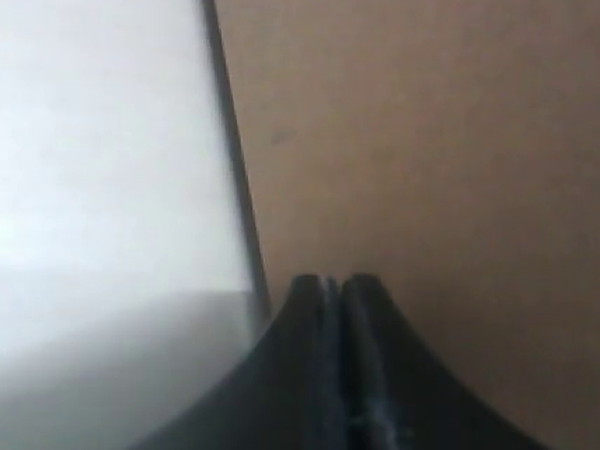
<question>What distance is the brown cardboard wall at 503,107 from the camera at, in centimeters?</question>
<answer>About 10.5 centimeters</answer>
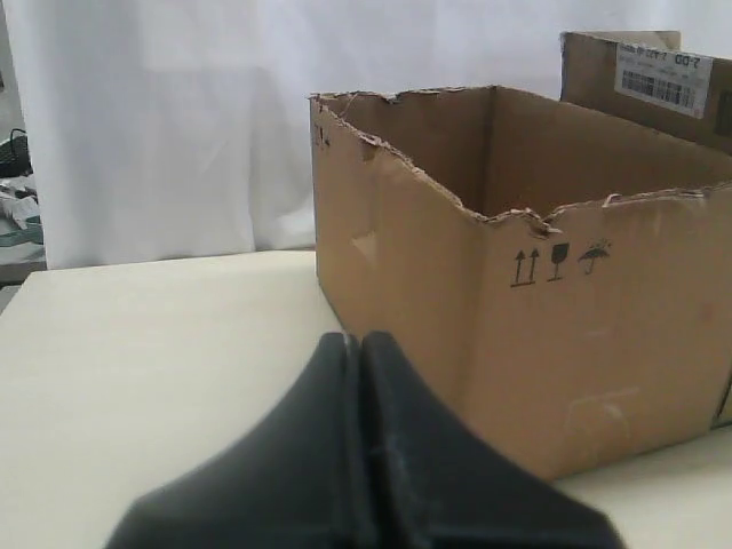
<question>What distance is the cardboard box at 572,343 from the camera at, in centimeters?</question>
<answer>About 31.5 centimeters</answer>
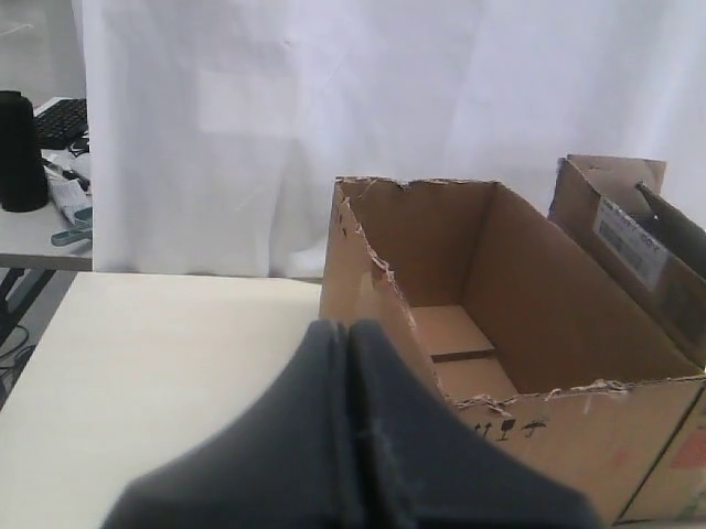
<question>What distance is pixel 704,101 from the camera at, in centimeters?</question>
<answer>About 66.2 centimeters</answer>
